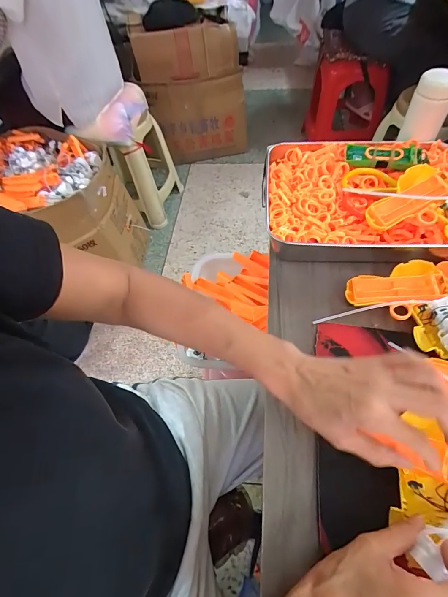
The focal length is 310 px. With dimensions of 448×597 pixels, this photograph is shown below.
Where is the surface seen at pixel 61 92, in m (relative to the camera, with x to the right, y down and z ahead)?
(-0.549, -0.696, 1.146)

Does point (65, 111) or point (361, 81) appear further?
point (361, 81)

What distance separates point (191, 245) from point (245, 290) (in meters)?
0.901

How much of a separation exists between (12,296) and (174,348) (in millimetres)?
960

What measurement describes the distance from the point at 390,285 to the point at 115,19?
6.552ft

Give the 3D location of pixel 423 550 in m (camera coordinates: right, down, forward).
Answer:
(0.158, 0.199, 0.229)

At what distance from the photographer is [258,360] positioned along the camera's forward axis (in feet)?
0.934

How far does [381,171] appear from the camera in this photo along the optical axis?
477mm

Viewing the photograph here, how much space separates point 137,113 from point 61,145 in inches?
12.30

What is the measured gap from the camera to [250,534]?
1.491ft

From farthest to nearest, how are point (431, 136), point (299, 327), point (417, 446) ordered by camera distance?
point (431, 136), point (299, 327), point (417, 446)

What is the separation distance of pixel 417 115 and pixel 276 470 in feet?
1.893

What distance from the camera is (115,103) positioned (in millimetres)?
1219

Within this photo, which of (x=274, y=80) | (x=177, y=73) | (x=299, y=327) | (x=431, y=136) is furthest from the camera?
(x=274, y=80)

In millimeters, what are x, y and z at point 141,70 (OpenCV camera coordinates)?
(-357, -1000, 1468)

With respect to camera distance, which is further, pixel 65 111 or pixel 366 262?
pixel 65 111

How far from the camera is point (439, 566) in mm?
218

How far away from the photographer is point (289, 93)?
7.268 feet

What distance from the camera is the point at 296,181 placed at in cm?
49.8

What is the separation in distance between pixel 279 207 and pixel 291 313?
0.162 metres

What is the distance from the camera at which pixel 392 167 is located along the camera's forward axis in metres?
0.474

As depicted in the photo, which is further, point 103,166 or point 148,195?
point 148,195

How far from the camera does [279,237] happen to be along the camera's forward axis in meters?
0.425
